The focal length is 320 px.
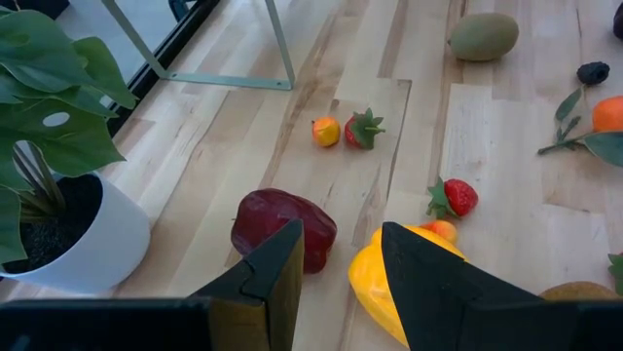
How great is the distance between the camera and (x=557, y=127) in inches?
12.14

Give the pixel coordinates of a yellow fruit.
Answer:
(371,276)

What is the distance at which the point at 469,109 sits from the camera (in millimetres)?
339

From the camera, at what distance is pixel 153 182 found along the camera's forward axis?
1.173 ft

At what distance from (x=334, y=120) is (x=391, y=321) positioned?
8.09 inches

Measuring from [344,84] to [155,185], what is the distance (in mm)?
253

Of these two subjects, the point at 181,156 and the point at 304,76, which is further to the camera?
the point at 304,76

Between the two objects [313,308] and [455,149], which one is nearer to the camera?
[313,308]

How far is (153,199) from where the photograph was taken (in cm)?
34.5

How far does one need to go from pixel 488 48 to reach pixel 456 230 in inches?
9.02

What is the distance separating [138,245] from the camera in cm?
28.7

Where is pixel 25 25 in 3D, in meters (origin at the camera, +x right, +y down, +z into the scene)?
(-0.161, -0.085, 0.175)

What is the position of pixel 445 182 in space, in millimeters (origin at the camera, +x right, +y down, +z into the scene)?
(114, 4, 274)

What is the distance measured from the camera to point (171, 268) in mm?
296

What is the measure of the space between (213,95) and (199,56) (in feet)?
0.34

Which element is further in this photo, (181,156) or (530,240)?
(181,156)

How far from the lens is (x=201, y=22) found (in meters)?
0.53

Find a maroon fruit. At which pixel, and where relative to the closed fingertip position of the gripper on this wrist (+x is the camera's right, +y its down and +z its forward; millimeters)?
(268, 215), offset (-45, 9, 130)

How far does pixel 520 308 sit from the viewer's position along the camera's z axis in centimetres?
4.5
